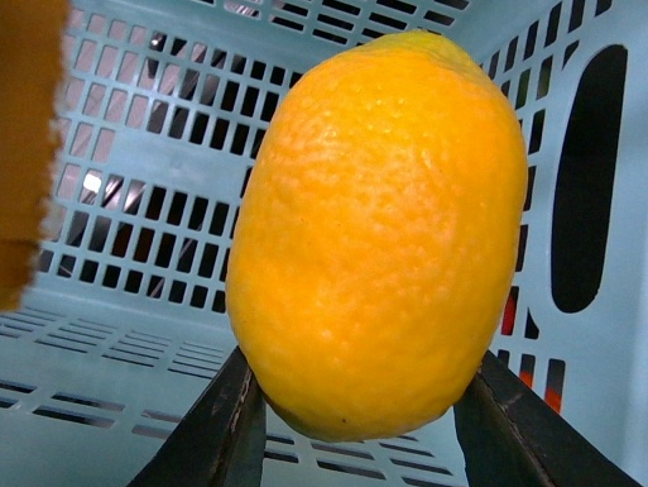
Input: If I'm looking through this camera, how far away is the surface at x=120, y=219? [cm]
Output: 30.5 cm
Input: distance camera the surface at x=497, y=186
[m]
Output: 0.077 m
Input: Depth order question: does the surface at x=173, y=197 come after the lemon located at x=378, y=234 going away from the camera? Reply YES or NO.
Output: YES
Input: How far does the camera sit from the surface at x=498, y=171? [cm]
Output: 7.7 cm
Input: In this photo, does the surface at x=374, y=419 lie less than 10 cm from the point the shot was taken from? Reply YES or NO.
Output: YES
